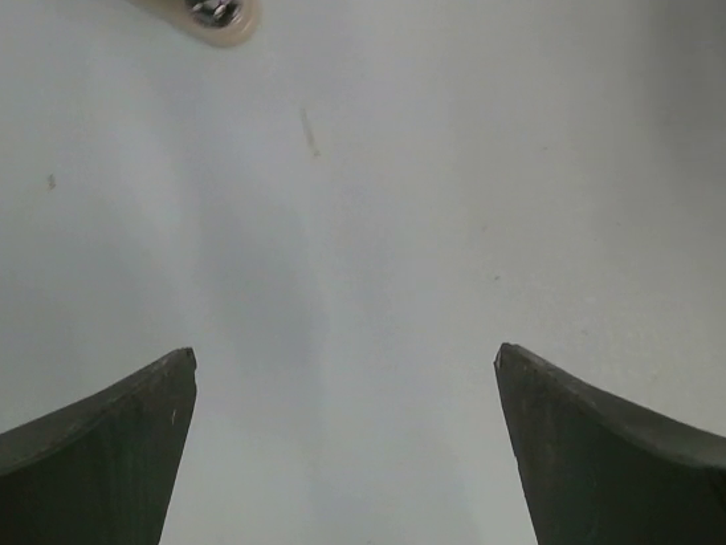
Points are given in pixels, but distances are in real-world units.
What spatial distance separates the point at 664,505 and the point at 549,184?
0.718ft

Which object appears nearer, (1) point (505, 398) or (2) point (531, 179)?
(1) point (505, 398)

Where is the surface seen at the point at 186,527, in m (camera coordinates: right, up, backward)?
(-0.095, -0.136, -0.269)

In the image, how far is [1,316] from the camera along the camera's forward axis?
10.47 inches

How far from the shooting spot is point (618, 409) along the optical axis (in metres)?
0.095

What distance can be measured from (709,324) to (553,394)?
0.214 meters

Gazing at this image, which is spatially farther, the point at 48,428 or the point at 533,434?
the point at 533,434

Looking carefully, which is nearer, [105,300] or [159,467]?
[159,467]

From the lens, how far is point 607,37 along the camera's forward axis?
0.266m

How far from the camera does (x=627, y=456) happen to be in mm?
79

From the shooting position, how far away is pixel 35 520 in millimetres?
70

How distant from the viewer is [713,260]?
26.9 centimetres

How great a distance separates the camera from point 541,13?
266 millimetres

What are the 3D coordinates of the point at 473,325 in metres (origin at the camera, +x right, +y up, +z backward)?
(0.057, -0.028, -0.268)

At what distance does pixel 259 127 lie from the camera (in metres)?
0.265

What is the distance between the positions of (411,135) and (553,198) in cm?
7.9

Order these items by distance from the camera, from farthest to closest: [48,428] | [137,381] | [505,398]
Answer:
[505,398], [137,381], [48,428]

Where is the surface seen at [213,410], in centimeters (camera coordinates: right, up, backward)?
(-7.8, -7.2, -26.8)

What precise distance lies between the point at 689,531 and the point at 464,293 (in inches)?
8.08

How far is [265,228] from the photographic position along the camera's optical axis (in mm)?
266

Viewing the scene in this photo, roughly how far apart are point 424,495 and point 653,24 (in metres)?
0.269

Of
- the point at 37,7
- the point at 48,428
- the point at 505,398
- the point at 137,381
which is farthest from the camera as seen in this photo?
the point at 37,7

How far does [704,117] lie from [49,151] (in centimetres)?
33.6
